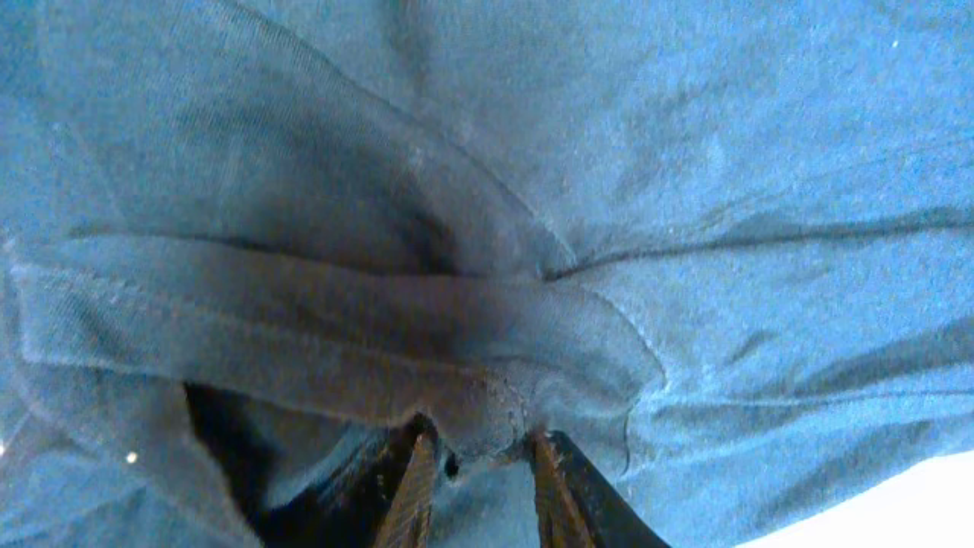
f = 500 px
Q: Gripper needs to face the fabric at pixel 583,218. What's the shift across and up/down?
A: 0.024 m right and 0.031 m up, then it's aligned.
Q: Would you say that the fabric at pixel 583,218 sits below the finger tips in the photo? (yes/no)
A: No.
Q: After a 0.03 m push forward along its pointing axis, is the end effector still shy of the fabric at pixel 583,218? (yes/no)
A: yes
